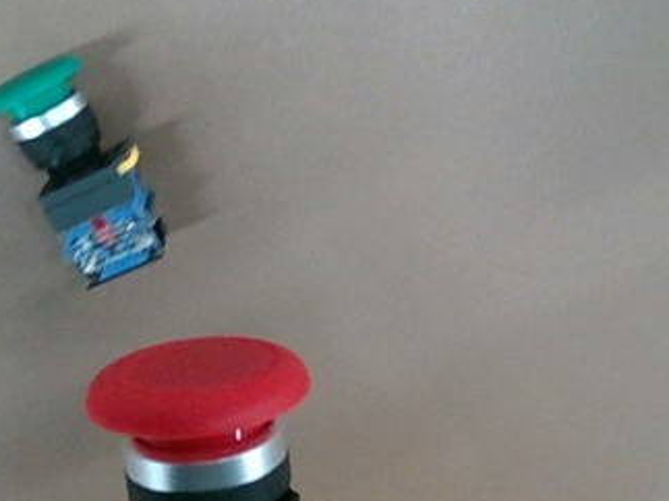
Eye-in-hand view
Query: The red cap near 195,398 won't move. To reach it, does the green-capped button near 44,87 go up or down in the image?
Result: down
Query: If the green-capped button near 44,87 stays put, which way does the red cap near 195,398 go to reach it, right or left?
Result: left
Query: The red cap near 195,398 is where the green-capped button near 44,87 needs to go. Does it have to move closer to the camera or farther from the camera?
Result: closer
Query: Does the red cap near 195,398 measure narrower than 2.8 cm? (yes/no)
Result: no
